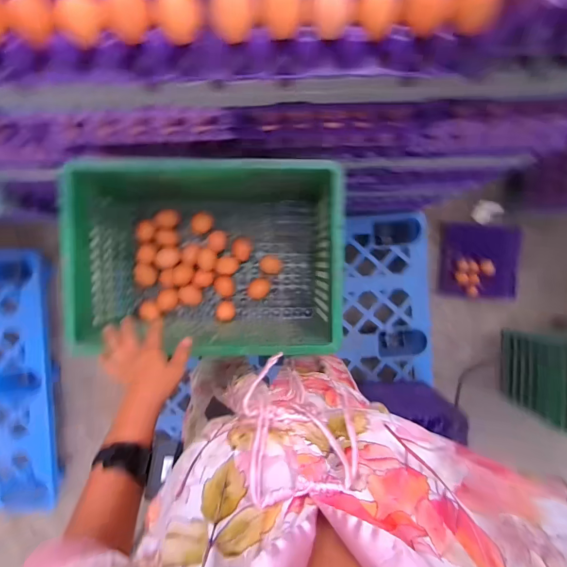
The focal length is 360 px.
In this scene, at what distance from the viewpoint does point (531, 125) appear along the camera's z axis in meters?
0.600

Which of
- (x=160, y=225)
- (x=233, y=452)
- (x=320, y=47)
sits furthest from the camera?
(x=160, y=225)

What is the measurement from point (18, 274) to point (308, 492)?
1560 millimetres

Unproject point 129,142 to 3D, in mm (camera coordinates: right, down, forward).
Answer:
(-245, -224, 574)

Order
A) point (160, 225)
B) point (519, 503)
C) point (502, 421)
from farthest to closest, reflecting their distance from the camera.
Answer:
point (502, 421)
point (160, 225)
point (519, 503)

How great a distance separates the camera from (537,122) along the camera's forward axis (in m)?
0.586

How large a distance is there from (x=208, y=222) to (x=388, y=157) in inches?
15.56

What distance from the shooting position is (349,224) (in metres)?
1.313

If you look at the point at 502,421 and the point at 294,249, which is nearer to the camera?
the point at 294,249

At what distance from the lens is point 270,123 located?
0.548 meters

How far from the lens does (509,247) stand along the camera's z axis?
1.439 meters

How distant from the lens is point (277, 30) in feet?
1.211

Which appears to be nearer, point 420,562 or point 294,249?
point 420,562

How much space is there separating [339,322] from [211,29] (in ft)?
1.382

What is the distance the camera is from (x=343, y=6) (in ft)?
1.184

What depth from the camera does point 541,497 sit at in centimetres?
21.8

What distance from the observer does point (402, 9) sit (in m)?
0.369

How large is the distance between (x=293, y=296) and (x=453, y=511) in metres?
0.622

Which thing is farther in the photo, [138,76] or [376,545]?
[138,76]

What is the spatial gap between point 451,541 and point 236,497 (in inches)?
5.52

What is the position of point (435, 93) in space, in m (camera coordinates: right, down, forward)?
(0.195, -0.244, 0.465)

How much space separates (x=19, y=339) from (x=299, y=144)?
1.356 meters

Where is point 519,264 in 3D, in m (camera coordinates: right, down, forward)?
(0.965, -0.078, 1.479)
